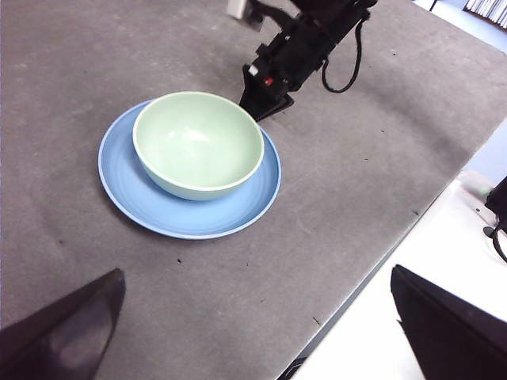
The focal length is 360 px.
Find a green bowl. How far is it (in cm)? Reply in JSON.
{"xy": [200, 144], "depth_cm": 46.2}
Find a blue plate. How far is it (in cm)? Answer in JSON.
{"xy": [175, 217], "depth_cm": 41.2}
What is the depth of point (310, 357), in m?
0.35
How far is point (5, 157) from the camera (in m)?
0.43
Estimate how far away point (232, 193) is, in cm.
44.0
